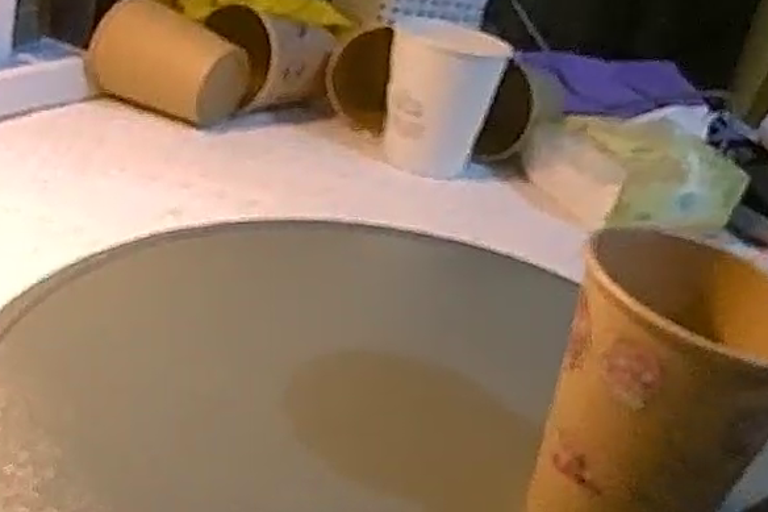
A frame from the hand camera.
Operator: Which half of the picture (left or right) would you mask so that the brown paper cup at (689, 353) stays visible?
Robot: left
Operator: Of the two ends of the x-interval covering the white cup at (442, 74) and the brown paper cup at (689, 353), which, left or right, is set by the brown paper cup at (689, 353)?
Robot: right
